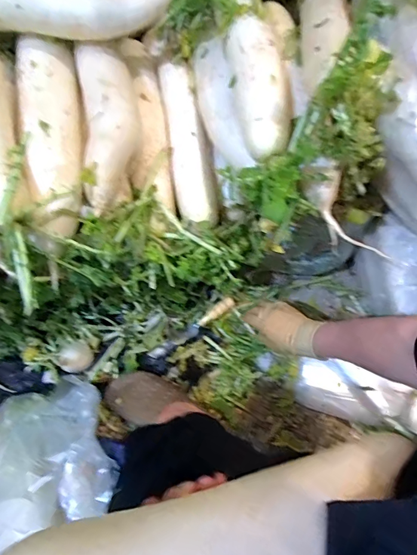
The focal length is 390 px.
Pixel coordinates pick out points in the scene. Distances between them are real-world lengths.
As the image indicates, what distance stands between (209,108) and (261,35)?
0.106 m

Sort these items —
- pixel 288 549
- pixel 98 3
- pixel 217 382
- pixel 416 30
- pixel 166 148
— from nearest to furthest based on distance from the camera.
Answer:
1. pixel 288 549
2. pixel 416 30
3. pixel 98 3
4. pixel 166 148
5. pixel 217 382

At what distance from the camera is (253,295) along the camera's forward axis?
2.705ft

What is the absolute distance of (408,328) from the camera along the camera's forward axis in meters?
0.438

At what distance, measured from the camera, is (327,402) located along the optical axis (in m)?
0.752

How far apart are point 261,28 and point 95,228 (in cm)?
31.6

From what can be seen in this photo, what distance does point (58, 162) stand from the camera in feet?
1.570

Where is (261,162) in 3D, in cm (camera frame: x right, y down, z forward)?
(6.4, -13.7, 45.8)

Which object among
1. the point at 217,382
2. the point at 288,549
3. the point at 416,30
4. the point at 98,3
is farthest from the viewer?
the point at 217,382

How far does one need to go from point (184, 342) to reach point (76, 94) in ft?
1.560

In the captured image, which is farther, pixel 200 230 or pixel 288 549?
pixel 200 230

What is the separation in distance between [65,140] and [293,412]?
2.054 feet

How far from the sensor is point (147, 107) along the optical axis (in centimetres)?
56.1

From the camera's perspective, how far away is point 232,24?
1.547 ft

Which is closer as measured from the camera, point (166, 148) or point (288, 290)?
point (166, 148)

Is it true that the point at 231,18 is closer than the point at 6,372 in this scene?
Yes

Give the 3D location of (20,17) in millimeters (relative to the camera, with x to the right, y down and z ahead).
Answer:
(-234, -323, 478)

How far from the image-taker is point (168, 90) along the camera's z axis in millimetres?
575

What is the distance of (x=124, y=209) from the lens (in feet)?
1.685

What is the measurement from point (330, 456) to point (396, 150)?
347 millimetres

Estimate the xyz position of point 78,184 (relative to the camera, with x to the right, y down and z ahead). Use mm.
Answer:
(-156, -112, 461)

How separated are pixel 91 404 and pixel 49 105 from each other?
391 mm

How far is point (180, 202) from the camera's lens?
571 mm
